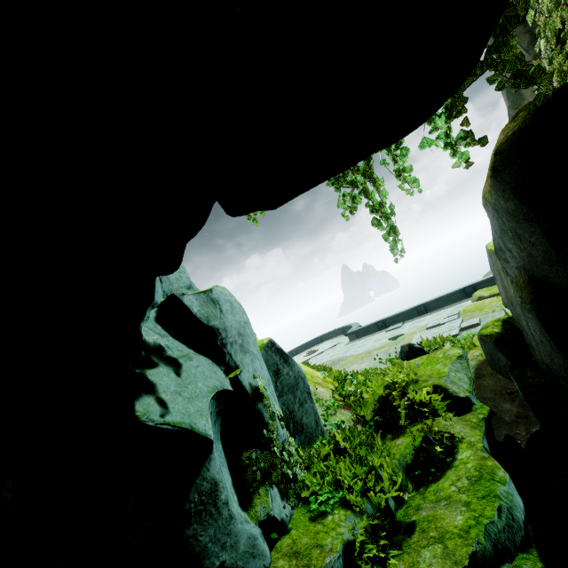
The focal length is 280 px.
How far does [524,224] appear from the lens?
425cm

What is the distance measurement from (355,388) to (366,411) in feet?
5.52

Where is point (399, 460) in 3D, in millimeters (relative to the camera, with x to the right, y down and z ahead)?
(2179, 3315, 5344)

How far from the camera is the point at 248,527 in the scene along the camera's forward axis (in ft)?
12.9

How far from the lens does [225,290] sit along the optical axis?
668 centimetres

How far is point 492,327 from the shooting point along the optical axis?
6.13 metres

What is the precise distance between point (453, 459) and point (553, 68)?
6.27 metres

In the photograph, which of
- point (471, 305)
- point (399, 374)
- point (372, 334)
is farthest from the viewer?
point (372, 334)

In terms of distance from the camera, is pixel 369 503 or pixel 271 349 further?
pixel 271 349

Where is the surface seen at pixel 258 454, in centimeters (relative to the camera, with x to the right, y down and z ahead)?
(-42, 281, 467)

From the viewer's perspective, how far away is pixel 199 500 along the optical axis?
357 cm

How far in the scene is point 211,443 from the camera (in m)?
3.84

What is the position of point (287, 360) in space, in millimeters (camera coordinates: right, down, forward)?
(79, 1957, 7238)

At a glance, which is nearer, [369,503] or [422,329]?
[369,503]

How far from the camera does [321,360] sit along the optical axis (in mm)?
25281

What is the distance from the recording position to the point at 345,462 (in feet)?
17.9

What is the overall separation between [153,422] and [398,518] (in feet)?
13.4

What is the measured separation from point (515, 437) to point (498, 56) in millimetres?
6314

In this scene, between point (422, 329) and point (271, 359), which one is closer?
point (271, 359)

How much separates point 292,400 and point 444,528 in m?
3.54

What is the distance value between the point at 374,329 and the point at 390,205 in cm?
2187

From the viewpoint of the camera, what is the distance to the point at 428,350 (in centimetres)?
921

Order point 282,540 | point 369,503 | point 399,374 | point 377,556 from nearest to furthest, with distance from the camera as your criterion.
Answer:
point 377,556 < point 282,540 < point 369,503 < point 399,374
